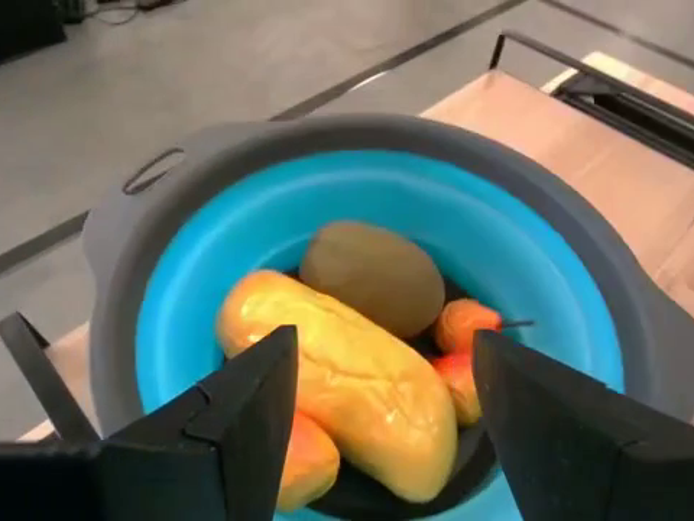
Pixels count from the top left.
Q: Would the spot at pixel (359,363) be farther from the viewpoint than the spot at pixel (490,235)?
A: no
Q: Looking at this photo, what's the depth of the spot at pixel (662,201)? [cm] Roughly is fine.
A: 32
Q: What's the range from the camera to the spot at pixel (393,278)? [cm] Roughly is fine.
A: 21
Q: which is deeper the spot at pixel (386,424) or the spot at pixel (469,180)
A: spot at pixel (469,180)
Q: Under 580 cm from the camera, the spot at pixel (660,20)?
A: yes
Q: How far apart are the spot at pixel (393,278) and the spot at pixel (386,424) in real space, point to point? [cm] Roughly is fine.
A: 7
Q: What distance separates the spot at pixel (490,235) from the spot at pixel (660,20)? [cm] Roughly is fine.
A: 304
